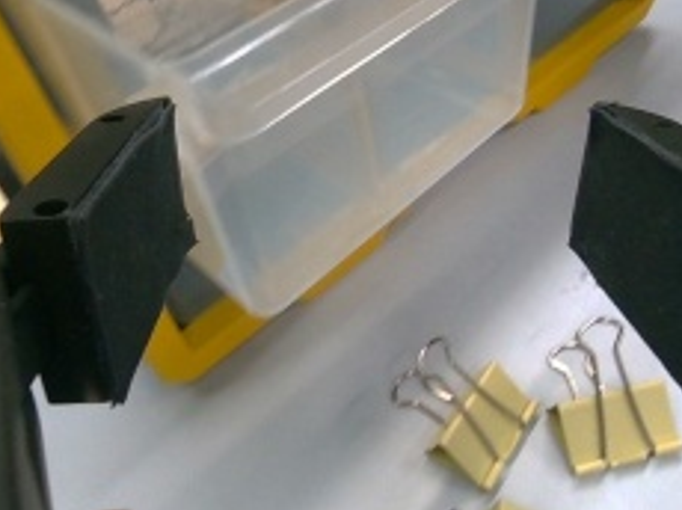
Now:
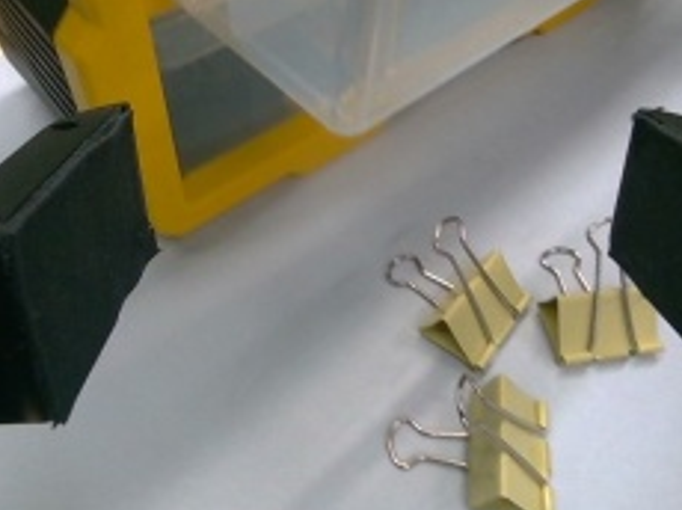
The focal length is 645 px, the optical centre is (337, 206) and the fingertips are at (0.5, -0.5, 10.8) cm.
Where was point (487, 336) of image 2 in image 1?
[493, 453]
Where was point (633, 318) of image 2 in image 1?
[644, 418]
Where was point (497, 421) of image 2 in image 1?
out of view
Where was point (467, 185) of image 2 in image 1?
[469, 287]
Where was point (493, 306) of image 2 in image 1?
[496, 421]
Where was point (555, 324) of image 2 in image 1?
[562, 433]
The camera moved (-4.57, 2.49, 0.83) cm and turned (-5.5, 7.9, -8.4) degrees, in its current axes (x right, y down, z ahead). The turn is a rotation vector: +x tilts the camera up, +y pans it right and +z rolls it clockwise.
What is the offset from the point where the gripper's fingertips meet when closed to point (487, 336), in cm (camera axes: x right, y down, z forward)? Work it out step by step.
Same point in image 1: (493, 453)
Lens distortion: small
Corrected for the turn = (493, 453) rotated by (5.5, -7.9, 8.4) degrees = (367, 393)
Parallax in x = 367 - 487 = -120 px
Pixels from centre = 367 - 337 = 30 px
Depth = (focal length × move right - pixels from centre × move ahead) / parallax = (645 × (-4.57) - 30 × 0.83) / (-120) = (-2947.65 - 24.9) / (-120) = -2972.55 / (-120) = 24.8 cm
Right of the camera = (x - centre x) × depth / focal length = (487 - 337) × 24.8 / 645 = 5.8 cm
Down from the camera = (y - centre y) × depth / focal length = (336 - 206) × 24.8 / 645 = 5.0 cm
From the fingertips = (right, down, depth) - fingertips = (5.8, 5.0, 24.8) - (0.5, -0.5, 10.8) = (5.3, 5.5, 14.0) cm
Between the fingers? no
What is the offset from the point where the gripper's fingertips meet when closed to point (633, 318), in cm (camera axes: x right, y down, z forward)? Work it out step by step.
Same point in image 1: (644, 418)
Lens distortion: small
Corrected for the turn = (644, 418) rotated by (5.5, -7.9, 8.4) degrees = (508, 376)
Parallax in x = 508 - 633 = -125 px
Pixels from centre = 508 - 337 = 171 px
Depth = (focal length × move right - pixels from centre × move ahead) / parallax = (645 × (-4.57) - 171 × 0.83) / (-125) = (-2947.65 - 141.93) / (-125) = -3089.58 / (-125) = 24.7 cm
Right of the camera = (x - centre x) × depth / focal length = (633 - 337) × 24.7 / 645 = 11.3 cm
Down from the camera = (y - centre y) × depth / focal length = (318 - 206) × 24.7 / 645 = 4.3 cm
From the fingertips = (right, down, depth) - fingertips = (11.3, 4.3, 24.7) - (0.5, -0.5, 10.8) = (10.8, 4.8, 13.9) cm
Between the fingers? no
